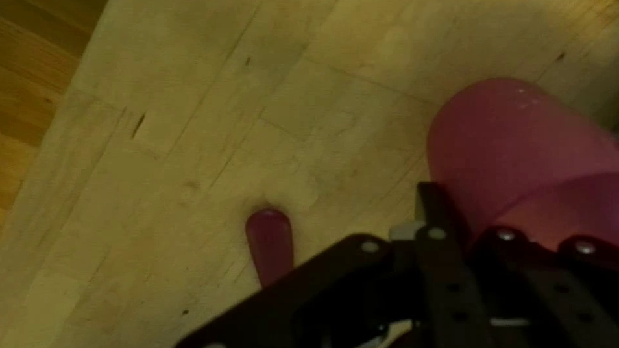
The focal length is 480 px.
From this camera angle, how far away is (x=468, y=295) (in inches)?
3.66

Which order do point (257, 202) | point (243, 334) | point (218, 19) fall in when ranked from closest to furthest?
point (243, 334)
point (218, 19)
point (257, 202)

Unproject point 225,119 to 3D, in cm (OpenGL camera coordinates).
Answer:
(-3.5, 2.3, -20.6)

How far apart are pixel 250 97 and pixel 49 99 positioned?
3.726 ft

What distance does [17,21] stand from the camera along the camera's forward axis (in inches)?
41.80

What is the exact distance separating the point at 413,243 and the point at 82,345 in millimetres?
233

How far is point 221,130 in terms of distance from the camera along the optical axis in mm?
209

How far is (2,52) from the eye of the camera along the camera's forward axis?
1100mm

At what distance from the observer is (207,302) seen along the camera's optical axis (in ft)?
0.88

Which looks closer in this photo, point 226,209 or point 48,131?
point 48,131

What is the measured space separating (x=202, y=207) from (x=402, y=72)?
0.369 ft

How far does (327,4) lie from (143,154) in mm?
102

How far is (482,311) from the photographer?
0.09m

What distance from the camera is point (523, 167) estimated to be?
13.7cm

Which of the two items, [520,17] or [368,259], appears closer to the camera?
[368,259]

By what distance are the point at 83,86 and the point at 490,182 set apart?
157mm

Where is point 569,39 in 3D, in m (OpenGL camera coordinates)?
(0.111, 0.057, -0.192)

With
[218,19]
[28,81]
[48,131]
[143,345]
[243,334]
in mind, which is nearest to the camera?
[243,334]

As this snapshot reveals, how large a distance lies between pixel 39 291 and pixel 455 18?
0.24 meters

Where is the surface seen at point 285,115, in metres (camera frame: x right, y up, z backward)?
(-0.010, 0.025, -0.207)

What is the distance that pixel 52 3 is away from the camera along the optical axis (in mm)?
1041

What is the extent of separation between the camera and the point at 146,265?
0.25m
